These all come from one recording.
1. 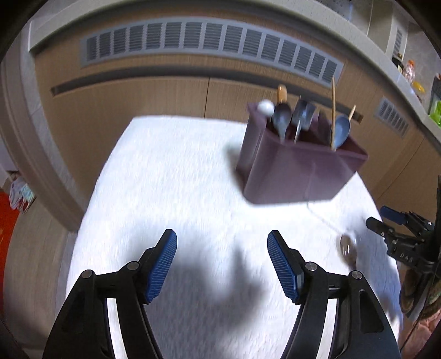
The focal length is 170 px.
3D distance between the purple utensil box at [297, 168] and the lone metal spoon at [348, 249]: 14.7 centimeters.
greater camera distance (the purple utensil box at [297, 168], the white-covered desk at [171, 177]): The white-covered desk.
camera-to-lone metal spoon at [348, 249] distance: 18.1 centimeters.
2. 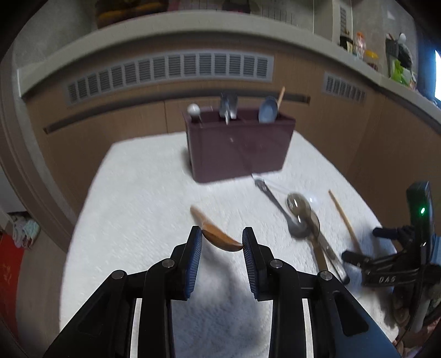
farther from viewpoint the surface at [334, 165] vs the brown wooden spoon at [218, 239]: The surface at [334, 165].
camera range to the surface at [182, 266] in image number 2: 7.1 centimeters.
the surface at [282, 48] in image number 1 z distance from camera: 23.3 centimeters.
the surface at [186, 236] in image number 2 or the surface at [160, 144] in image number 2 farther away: The surface at [160, 144] in image number 2.
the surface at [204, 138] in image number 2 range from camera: 22.8 centimeters.
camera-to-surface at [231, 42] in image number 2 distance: 30.3 centimeters.
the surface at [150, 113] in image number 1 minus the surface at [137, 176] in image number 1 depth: 11.5 centimeters.
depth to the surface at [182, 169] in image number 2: 31.2 centimeters.
